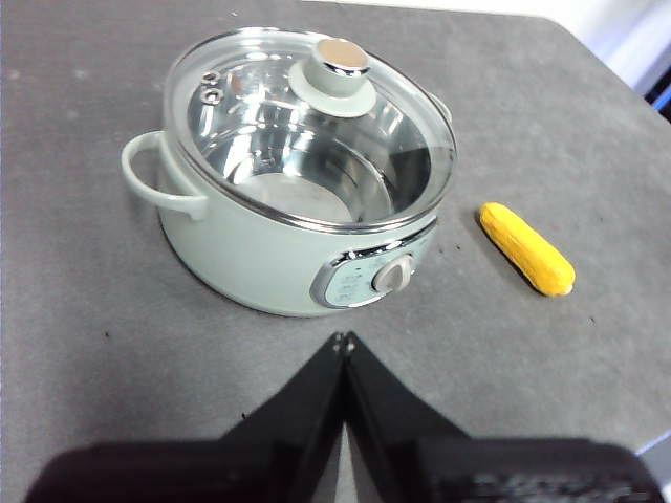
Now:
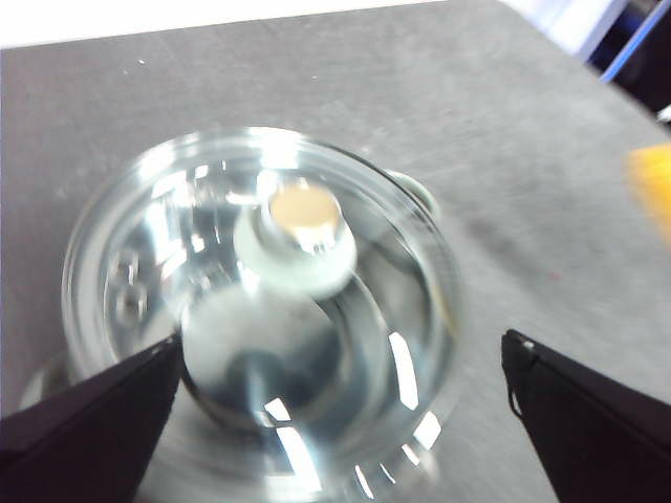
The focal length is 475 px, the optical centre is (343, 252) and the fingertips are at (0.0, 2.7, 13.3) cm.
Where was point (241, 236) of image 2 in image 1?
[295, 76]
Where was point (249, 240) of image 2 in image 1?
[300, 79]
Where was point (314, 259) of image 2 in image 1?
[343, 94]
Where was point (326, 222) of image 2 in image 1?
[356, 64]
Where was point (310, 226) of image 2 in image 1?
[344, 65]
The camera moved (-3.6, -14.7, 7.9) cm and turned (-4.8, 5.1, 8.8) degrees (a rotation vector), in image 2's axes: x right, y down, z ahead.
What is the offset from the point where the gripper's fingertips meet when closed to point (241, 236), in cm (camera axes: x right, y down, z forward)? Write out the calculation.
In image 1: (295, 76)
Lens distortion: small
Corrected for the turn = (295, 76) rotated by (4.8, -5.1, -8.8) degrees = (218, 39)
Parallax in y = 39 - 236 = -197 px
Pixels from centre = 39 - 252 = -213 px
Depth = (focal length × move down - pixels from centre × move ahead) / parallax = (475 × (-14.7) - (-213) × 7.9) / (-197) = (-6982.5 - (-1682.7)) / (-197) = -5299.8 / (-197) = 26.9 cm
Right of the camera = (x - centre x) × depth / focal length = (241 - 343) × 26.9 / 475 = -5.8 cm
Down from the camera = (y - centre y) × depth / focal length = (236 - 252) × 26.9 / 475 = -0.9 cm
From the fingertips = (right, down, depth) - fingertips = (-5.8, -0.9, 26.9) - (0.0, 2.7, 13.3) = (-5.8, -3.6, 13.6) cm
Would closing now pinch that exact spot? no
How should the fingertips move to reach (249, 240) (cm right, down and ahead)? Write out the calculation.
In image 1: (300, 79)
Lens distortion: small
Corrected for the turn = (300, 79) rotated by (4.8, -5.1, -8.8) degrees = (224, 42)
Parallax in y = 42 - 240 = -198 px
Pixels from centre = 42 - 252 = -210 px
Depth = (focal length × move down - pixels from centre × move ahead) / parallax = (475 × (-14.7) - (-210) × 7.9) / (-198) = (-6982.5 - (-1659)) / (-198) = -5323.5 / (-198) = 26.9 cm
Right of the camera = (x - centre x) × depth / focal length = (249 - 343) × 26.9 / 475 = -5.3 cm
Down from the camera = (y - centre y) × depth / focal length = (240 - 252) × 26.9 / 475 = -0.7 cm
From the fingertips = (right, down, depth) - fingertips = (-5.3, -0.7, 26.9) - (0.0, 2.7, 13.3) = (-5.3, -3.4, 13.6) cm
Would closing now pinch that exact spot? no
